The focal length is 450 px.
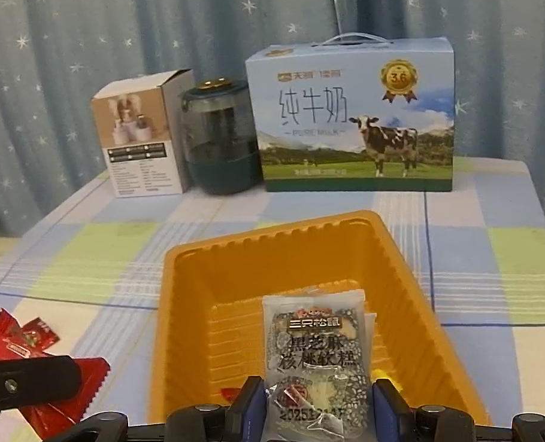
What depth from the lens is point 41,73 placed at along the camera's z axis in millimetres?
930

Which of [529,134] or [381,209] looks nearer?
[381,209]

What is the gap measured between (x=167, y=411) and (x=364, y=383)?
19.8 centimetres

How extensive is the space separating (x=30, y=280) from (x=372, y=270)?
1.542 ft

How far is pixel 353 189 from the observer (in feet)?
2.082

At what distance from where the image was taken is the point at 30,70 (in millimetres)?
919

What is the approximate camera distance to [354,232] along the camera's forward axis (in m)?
0.442

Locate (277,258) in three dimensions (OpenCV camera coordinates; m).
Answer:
(0.005, 0.037, 0.448)

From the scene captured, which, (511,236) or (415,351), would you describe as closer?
(415,351)

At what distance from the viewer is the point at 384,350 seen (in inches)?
14.52

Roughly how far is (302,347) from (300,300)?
20 mm

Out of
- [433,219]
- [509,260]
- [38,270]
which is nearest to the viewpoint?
[509,260]

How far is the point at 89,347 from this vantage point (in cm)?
44.1

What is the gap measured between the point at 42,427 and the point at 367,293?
0.336 meters

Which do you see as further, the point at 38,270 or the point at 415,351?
the point at 38,270

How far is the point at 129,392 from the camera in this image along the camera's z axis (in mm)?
379

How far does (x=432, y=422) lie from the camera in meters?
0.087

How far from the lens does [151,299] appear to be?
49.3 centimetres

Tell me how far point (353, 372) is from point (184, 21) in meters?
0.816

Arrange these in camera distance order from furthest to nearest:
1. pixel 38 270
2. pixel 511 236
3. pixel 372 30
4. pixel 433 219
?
pixel 372 30, pixel 38 270, pixel 433 219, pixel 511 236

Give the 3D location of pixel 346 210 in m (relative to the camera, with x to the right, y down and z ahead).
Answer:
(0.098, -0.015, 0.596)

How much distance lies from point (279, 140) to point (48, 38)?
2.213ft

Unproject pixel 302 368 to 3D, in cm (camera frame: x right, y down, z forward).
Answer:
(0.9, 4.7, 13.9)
